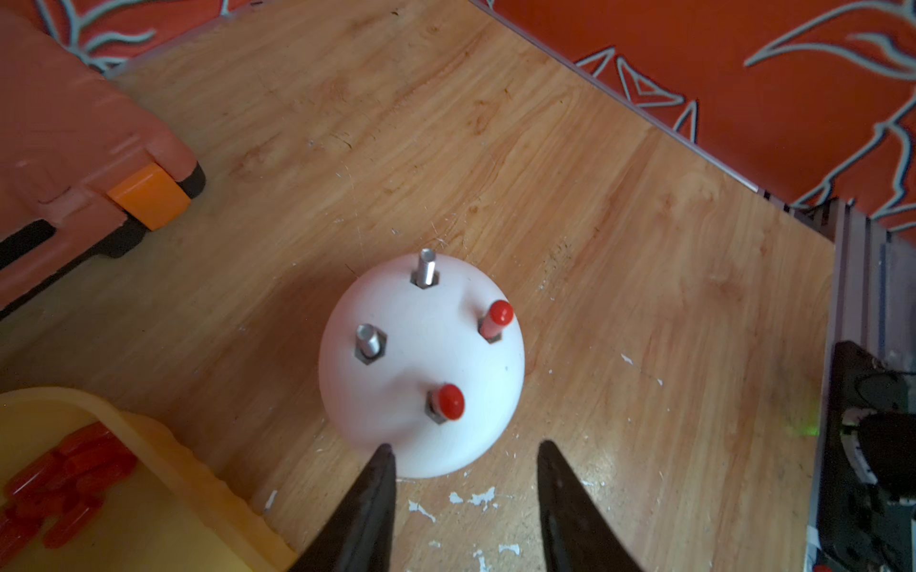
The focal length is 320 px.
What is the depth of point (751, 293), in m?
0.344
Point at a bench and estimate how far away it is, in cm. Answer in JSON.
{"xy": [596, 247], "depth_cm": 32.9}
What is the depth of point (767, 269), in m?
0.362
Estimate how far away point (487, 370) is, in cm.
14.9
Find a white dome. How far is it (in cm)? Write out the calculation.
Position in the image: (436, 346)
Opposite edges: (337, 303), (509, 421)
Size in the image = sqrt((509 - 337)^2 + (421 - 303)^2) = 209 px
Actual size ≈ 10.0 cm
Distance from the camera = focal length * actual size / size in the image = 320 * 10.0 / 209 = 15.3 cm
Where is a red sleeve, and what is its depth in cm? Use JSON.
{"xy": [449, 401], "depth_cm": 11.7}
